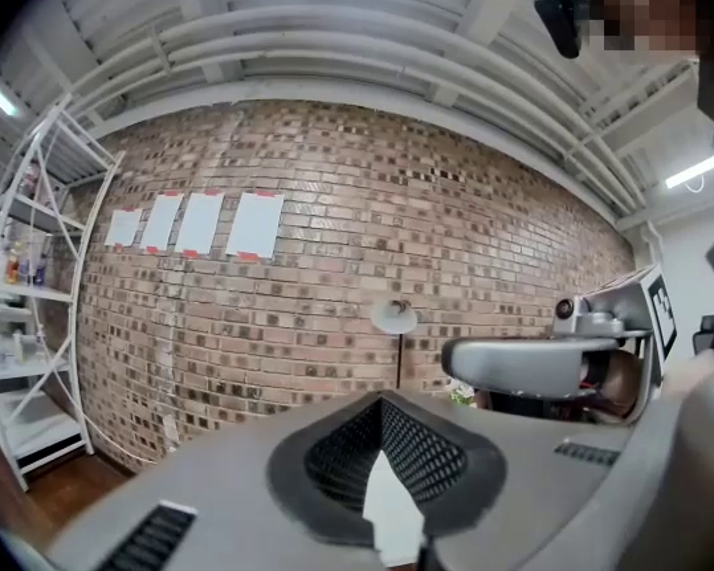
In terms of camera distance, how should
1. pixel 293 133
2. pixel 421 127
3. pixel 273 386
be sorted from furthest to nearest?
pixel 421 127 → pixel 293 133 → pixel 273 386

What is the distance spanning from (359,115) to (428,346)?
1290 mm

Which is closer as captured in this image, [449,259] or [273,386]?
[273,386]

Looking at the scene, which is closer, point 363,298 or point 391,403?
point 391,403

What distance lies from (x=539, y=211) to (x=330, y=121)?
57.78 inches

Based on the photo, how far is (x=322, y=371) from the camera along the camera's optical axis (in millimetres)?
736

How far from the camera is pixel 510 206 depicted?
3.217 feet

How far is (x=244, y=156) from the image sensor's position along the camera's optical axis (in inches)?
33.31

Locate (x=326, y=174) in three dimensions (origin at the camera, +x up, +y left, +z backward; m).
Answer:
(0.522, 0.149, -0.871)

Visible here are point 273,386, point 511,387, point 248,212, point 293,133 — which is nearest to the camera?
point 511,387

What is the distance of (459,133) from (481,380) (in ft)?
5.023

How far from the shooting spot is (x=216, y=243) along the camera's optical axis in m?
0.769

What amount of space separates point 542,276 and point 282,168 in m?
1.565

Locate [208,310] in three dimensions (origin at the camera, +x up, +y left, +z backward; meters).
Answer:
(-0.098, 0.609, -0.724)

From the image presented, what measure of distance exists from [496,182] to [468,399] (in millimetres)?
1234

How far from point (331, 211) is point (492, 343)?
2.798 ft

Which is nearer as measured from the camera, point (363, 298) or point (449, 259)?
point (363, 298)

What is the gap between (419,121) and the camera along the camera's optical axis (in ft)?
3.296

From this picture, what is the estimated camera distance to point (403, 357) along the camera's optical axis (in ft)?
2.547

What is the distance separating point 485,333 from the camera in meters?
0.830

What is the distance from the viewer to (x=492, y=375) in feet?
0.278

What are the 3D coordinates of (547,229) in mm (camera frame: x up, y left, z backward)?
(400, -1299, -1001)

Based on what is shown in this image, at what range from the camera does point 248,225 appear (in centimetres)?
79.4
